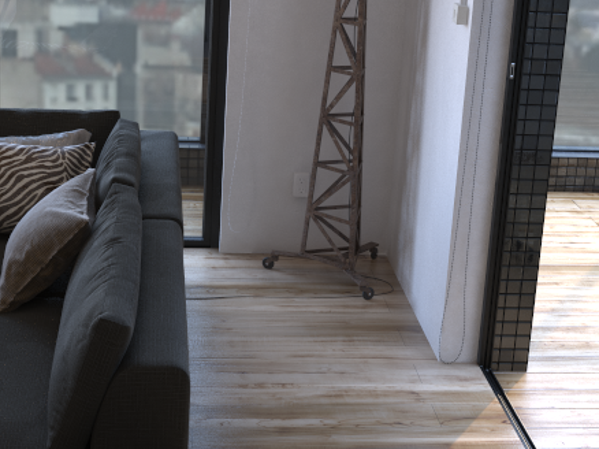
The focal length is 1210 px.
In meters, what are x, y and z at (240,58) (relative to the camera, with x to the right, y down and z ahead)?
(-0.23, -0.65, 4.70)

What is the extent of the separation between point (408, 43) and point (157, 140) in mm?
1054

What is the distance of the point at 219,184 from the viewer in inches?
194

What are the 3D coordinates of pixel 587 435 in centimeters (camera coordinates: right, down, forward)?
(88, 65, 378)

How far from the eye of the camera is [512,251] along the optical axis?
13.2 ft

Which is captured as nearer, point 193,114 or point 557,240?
point 193,114

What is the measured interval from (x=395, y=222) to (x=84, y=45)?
55.6 inches

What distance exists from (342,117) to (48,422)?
2169 millimetres

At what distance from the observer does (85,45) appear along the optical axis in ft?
15.4

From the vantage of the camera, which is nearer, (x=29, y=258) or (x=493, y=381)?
(x=29, y=258)

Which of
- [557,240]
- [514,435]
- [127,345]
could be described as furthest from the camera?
[557,240]

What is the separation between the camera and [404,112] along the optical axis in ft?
15.5

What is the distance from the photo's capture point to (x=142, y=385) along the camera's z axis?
269 centimetres

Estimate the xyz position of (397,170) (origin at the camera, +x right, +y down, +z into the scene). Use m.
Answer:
(0.39, -0.22, 4.84)

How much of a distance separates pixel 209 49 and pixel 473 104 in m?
1.33

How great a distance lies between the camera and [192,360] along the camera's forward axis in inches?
159

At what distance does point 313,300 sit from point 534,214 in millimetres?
972

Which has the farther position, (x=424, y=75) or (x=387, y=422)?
(x=424, y=75)

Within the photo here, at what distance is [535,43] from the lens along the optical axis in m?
3.79

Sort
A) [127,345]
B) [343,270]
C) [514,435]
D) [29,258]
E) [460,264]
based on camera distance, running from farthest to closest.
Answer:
1. [343,270]
2. [460,264]
3. [514,435]
4. [29,258]
5. [127,345]

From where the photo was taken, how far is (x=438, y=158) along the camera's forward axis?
13.6ft

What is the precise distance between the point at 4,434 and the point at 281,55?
2.30 meters

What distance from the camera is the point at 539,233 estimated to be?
4.01 meters
